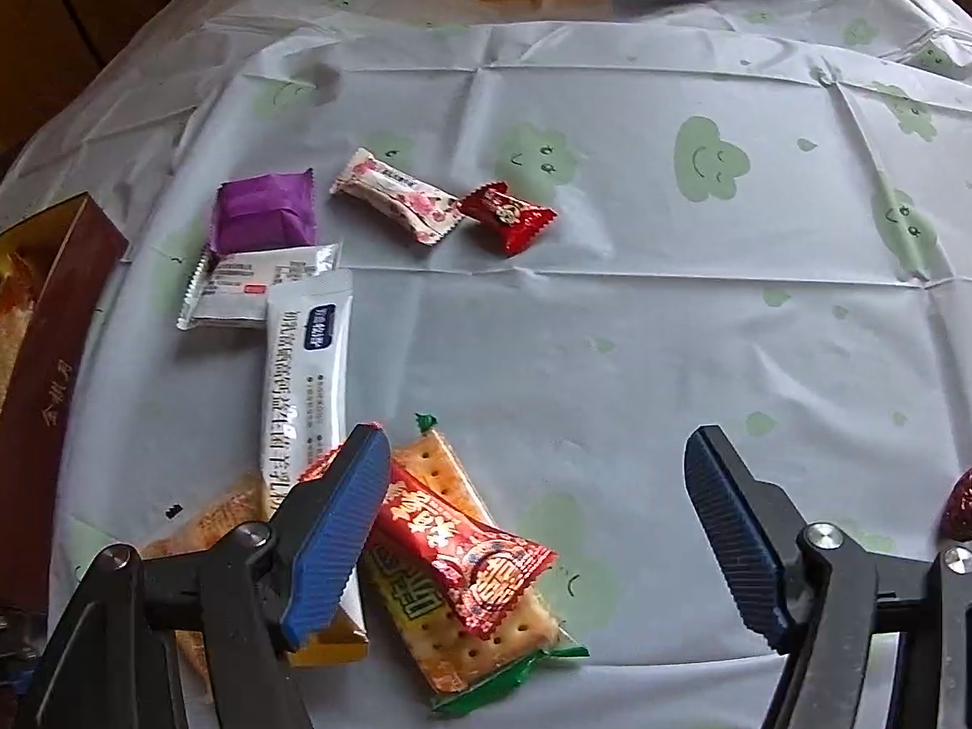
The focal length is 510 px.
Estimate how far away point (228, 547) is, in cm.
6.3
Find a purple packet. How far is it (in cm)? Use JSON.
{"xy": [271, 209], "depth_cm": 23.9}
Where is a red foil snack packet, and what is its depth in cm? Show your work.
Location: (516, 220)
Edges: (482, 186), (535, 238)
Size in pixels = √((535 − 482)² + (238 − 186)²) = 74 px
True size ≈ 3.8 cm
Depth = focal length × true size / size in pixels = 510 × 3.8 / 74 = 26.2 cm
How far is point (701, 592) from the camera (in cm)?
15.4
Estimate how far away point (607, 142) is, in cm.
28.1
